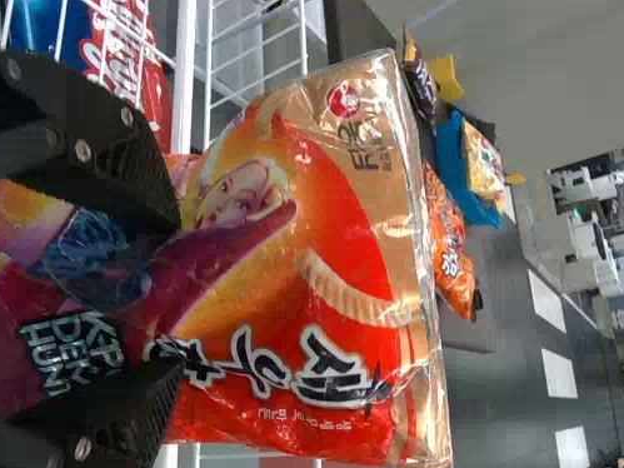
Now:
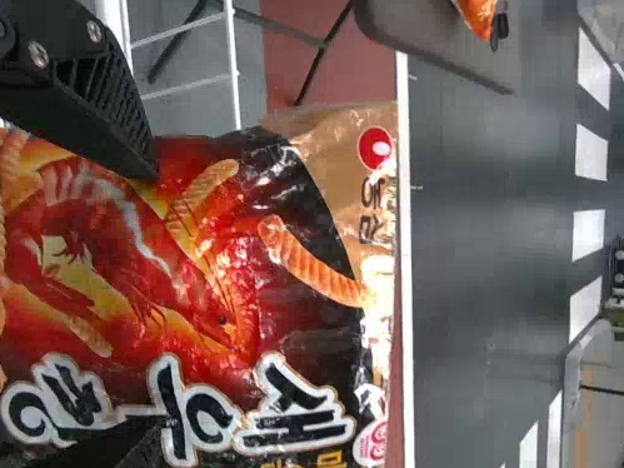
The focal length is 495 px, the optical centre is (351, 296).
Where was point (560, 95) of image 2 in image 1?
[522, 325]
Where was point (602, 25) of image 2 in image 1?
[545, 265]
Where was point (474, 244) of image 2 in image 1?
out of view
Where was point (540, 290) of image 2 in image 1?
out of view
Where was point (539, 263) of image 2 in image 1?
out of view
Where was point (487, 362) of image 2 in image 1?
out of view
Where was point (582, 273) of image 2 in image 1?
out of view
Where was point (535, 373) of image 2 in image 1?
out of view
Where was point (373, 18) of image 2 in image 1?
hidden
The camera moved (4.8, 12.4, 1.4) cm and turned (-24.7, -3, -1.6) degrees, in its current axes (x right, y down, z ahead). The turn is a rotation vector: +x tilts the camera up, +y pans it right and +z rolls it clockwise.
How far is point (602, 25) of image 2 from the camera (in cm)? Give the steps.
Match in image 1: (545, 265)
Lens distortion: small
Corrected for the turn = (545, 265) rotated by (24.7, 3, 1.6) degrees = (608, 33)
Disparity in y = 33 - 25 = 8 px, too small to triangulate
Depth ≈ 521.1 cm
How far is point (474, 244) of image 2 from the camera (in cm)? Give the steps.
Match in image 1: out of view, so can't triangulate
Depth ≈ 316.3 cm
